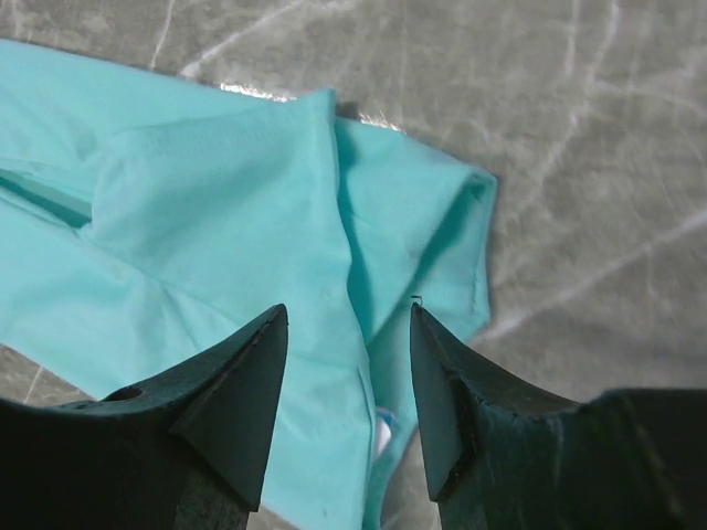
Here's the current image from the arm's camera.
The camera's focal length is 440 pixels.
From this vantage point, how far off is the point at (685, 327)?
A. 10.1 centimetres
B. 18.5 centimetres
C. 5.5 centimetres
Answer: B. 18.5 centimetres
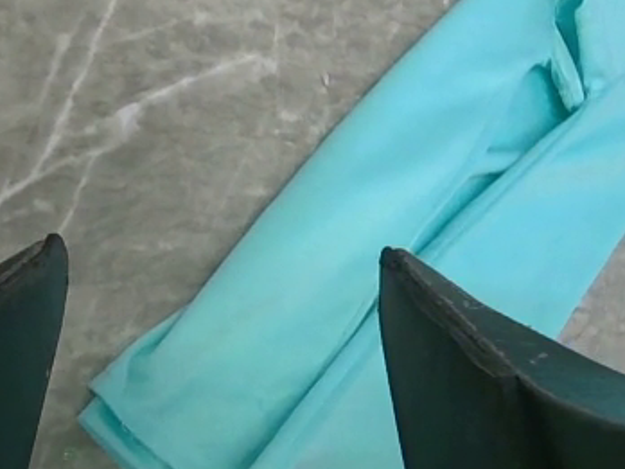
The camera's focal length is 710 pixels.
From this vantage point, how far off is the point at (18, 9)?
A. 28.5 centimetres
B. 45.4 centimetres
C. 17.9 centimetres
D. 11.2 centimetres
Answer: A. 28.5 centimetres
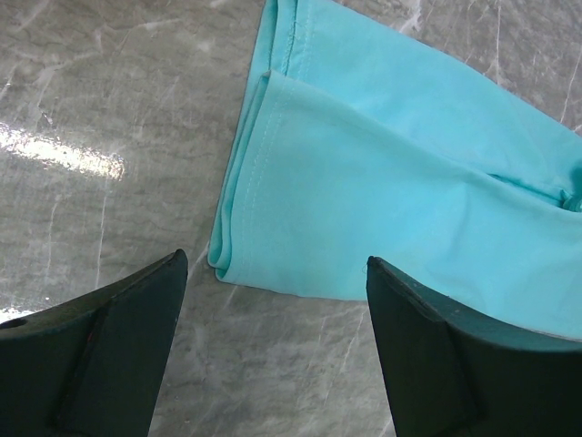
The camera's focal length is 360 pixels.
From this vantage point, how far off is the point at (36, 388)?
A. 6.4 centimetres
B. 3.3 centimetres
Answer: A. 6.4 centimetres
